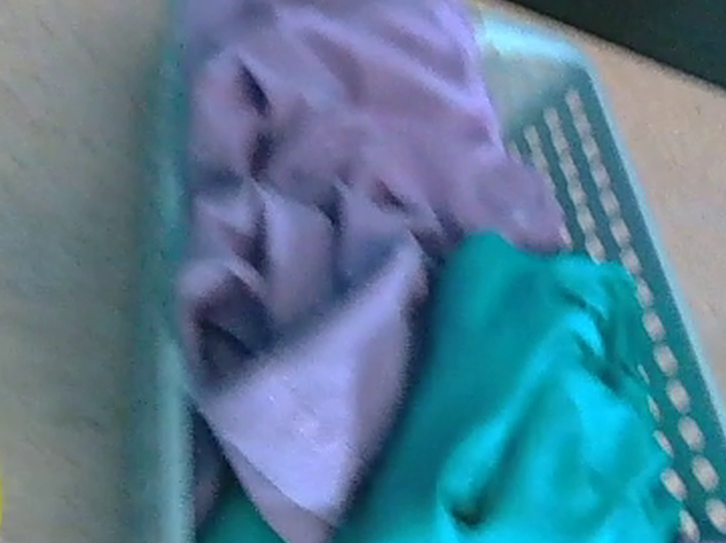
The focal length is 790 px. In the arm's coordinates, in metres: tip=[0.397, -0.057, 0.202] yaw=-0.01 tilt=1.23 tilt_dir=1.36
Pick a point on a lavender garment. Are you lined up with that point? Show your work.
Lavender garment: at (346, 155)
Spot straight below the gripper: below the picture
Offset right in the picture ≈ 0.033 m
Offset up in the picture ≈ 0.129 m
Picture right, in the arm's axes = (cos(yaw), sin(yaw)) = (cos(-0.01), sin(-0.01)) = (1.000, -0.010)
Picture up, in the arm's axes = (-sin(yaw), cos(yaw)) = (0.010, 1.000)
Move = offset right * picture right + offset up * picture up = 0.033 * (1.000, -0.010) + 0.129 * (0.010, 1.000) = (0.034, 0.129) m
Goal = tip + move = (0.397, -0.057) + (0.034, 0.129) = (0.431, 0.072) m
Length of the move = sqrt(0.034^2 + 0.129^2) = 0.133 m
Lined up (within 0.02 m)? 0.133 >= 0.02, so no
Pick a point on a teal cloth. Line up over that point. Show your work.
Teal cloth: at (507, 533)
Spot straight below the gripper: below the picture
Offset right in the picture ≈ 0.083 m
Offset up in the picture ≈ 0.026 m
Picture right, in the arm's axes = (cos(yaw), sin(yaw)) = (cos(-0.01), sin(-0.01)) = (1.000, -0.010)
Picture up, in the arm's axes = (-sin(yaw), cos(yaw)) = (0.010, 1.000)
Move = offset right * picture right + offset up * picture up = 0.083 * (1.000, -0.010) + 0.026 * (0.010, 1.000) = (0.083, 0.025) m
Goal = tip + move = (0.397, -0.057) + (0.083, 0.025) = (0.480, -0.032) m
Length of the move = sqrt(0.083^2 + 0.025^2) = 0.087 m
Already lined up (within 0.02 m)? 0.087 >= 0.02, so no
